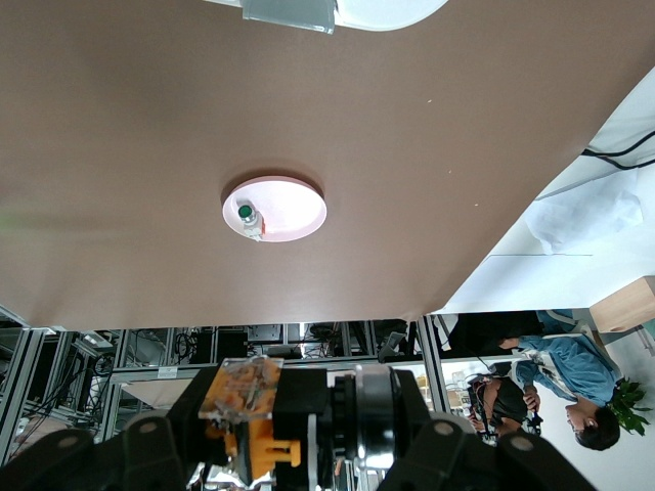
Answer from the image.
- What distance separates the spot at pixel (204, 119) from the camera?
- 53.3 centimeters.
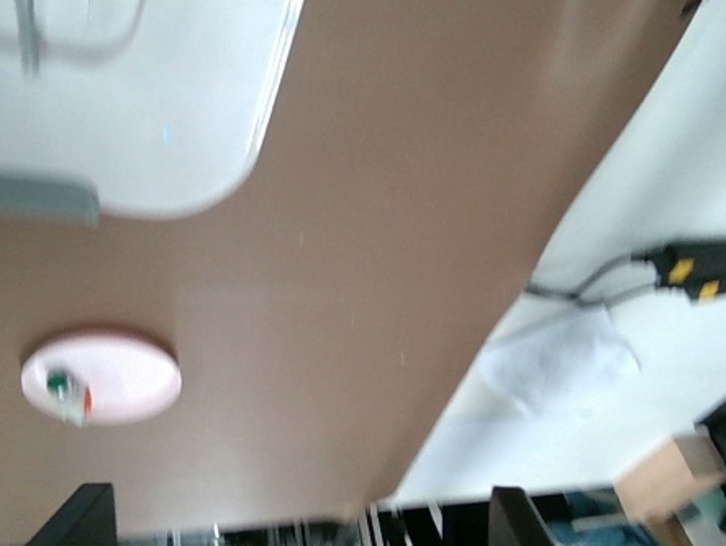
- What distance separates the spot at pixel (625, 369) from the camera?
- 101.5 centimeters.
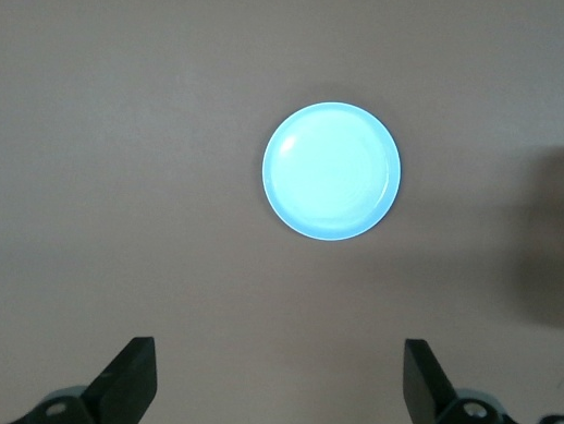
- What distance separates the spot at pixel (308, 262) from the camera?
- 59.9 centimeters.
